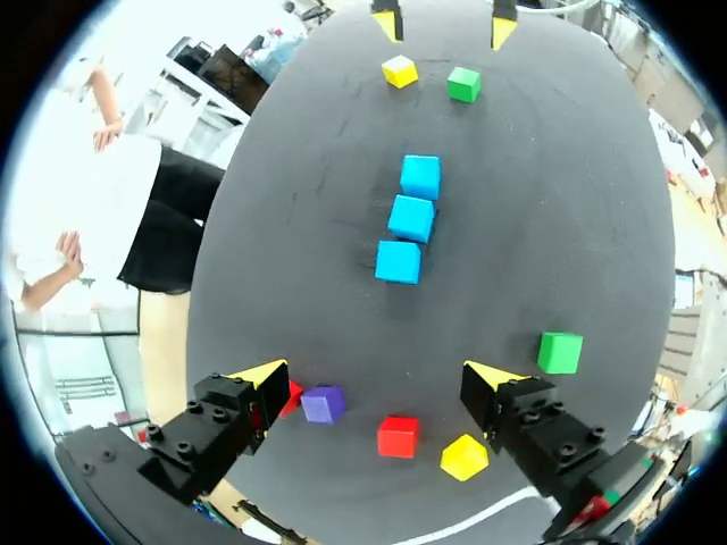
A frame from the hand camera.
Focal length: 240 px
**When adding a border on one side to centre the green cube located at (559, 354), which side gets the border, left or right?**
right

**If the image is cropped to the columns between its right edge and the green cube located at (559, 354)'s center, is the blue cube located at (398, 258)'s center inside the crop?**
no

